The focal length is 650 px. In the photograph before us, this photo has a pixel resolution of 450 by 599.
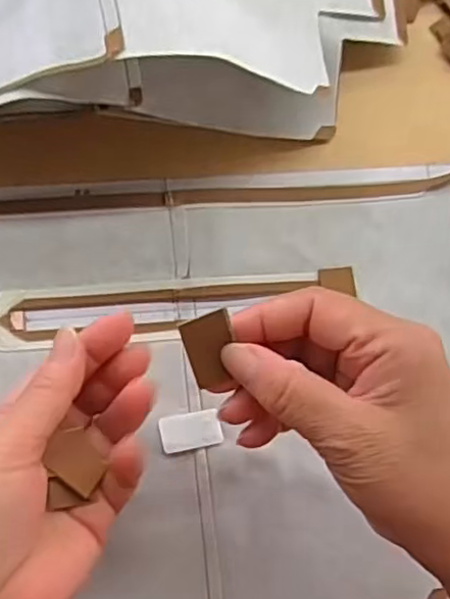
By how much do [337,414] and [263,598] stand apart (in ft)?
0.463

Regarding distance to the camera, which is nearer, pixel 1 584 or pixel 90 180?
pixel 1 584

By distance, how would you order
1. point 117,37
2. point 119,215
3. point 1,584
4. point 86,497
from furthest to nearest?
point 119,215, point 117,37, point 86,497, point 1,584

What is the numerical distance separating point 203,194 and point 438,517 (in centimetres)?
21.7

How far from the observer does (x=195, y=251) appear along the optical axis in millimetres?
368

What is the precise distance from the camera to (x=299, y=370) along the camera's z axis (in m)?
0.259

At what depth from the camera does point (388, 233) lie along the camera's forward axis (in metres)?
0.391

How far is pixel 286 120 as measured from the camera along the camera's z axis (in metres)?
0.386

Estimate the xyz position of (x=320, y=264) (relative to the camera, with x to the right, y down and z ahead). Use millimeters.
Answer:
(52, -16, 381)

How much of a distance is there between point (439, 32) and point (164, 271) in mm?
222

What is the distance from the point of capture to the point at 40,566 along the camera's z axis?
0.772ft

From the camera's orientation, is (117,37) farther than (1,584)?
Yes

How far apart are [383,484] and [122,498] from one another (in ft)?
0.378

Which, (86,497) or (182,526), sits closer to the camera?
(86,497)

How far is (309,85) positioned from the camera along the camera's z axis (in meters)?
0.374

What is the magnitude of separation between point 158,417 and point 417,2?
0.289m

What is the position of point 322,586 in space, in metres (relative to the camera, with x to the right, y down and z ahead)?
(0.053, 0.155, 0.335)

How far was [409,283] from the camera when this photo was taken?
0.388 metres

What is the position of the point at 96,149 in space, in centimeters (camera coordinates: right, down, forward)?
(-7.2, -7.9, 37.4)

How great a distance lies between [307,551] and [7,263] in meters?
0.224

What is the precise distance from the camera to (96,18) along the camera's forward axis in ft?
1.061

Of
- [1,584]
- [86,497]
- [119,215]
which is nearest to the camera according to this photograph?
[1,584]

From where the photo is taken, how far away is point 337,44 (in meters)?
0.401
